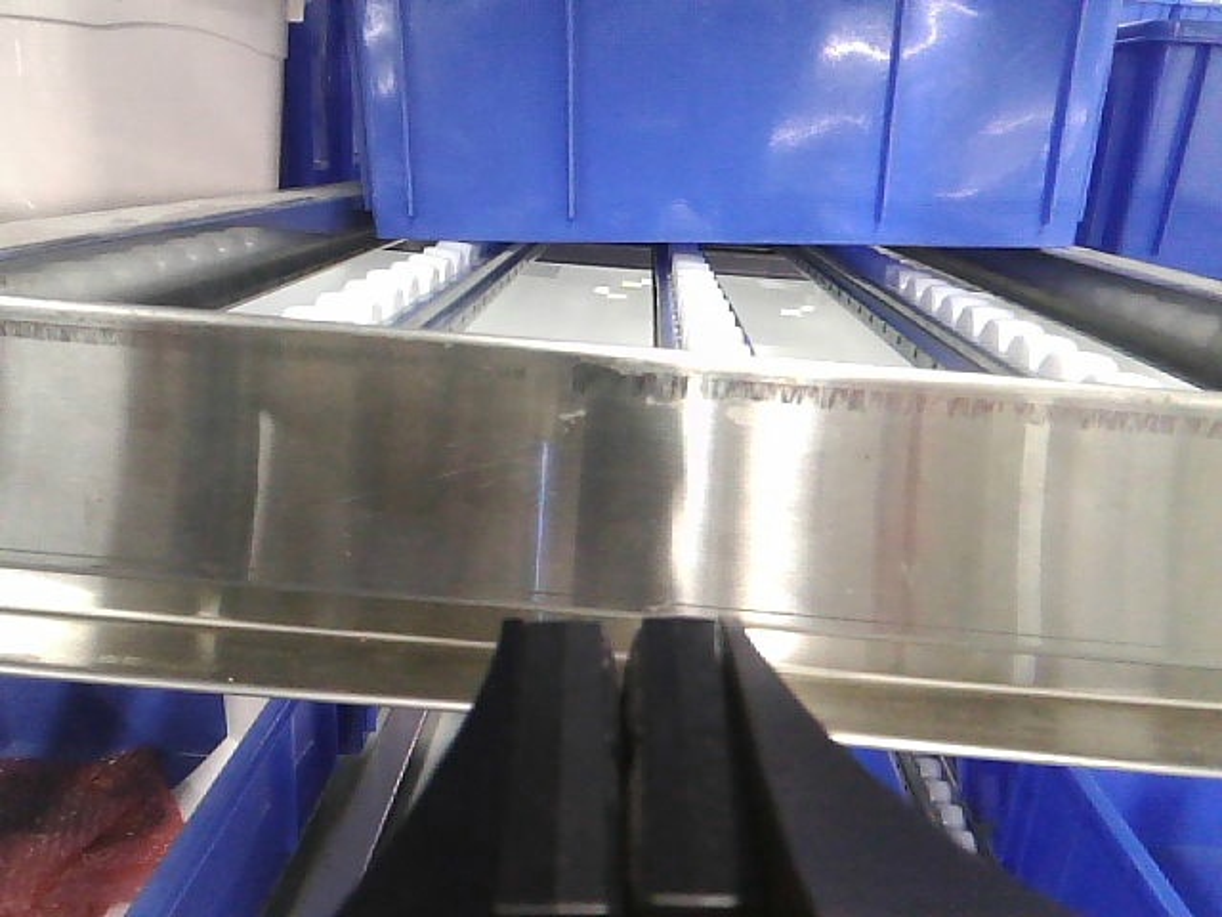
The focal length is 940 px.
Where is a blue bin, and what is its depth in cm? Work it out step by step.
Location: (726, 113)
Edge pixels: (363, 124), (1100, 124)
Apparent size = 1100 − 363 = 737 px
Actual size ≈ 43.1 cm
Depth = focal length × actual size / apparent size = 940 × 43.1 / 737 = 55.0 cm
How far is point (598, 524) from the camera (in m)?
0.222
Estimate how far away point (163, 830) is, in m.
0.801
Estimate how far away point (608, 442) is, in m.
0.217
